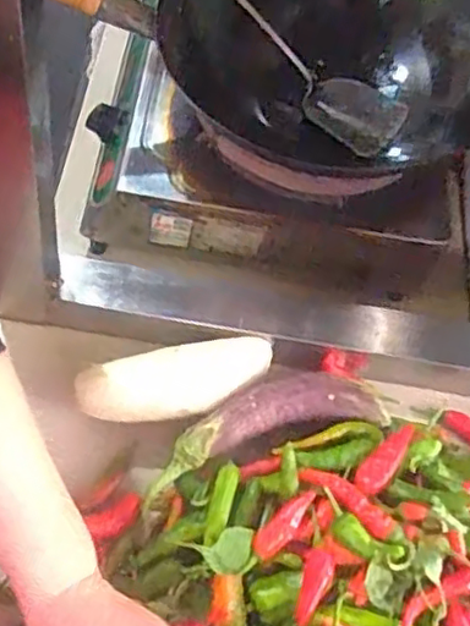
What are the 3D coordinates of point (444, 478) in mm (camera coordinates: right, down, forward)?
(165, 132, 619)

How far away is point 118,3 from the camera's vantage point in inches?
26.27

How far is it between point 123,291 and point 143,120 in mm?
229

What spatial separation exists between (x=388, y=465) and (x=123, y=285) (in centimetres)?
27.3

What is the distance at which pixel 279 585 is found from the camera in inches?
22.46

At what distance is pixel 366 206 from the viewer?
74.8 cm

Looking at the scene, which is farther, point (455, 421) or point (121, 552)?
point (455, 421)

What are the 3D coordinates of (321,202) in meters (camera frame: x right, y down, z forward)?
(0.086, -0.113, 0.760)

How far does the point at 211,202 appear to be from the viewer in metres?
0.75

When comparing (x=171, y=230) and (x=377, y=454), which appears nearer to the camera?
(x=377, y=454)

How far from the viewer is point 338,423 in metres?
0.64

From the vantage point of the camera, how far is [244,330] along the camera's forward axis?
0.67 meters

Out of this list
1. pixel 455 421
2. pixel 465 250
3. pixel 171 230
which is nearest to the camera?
pixel 455 421

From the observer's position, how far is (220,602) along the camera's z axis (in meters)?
0.55

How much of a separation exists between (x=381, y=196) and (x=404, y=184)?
28mm

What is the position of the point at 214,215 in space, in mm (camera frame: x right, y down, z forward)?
(-22, -100, 754)

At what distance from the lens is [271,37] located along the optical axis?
2.496 ft

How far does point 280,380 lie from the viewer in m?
0.65

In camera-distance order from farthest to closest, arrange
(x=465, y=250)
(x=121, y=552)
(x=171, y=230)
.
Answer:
(x=465, y=250), (x=171, y=230), (x=121, y=552)

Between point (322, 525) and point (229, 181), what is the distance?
1.166 ft

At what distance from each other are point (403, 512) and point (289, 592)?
0.350 feet

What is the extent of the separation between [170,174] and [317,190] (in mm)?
150

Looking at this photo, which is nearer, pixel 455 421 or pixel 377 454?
pixel 377 454
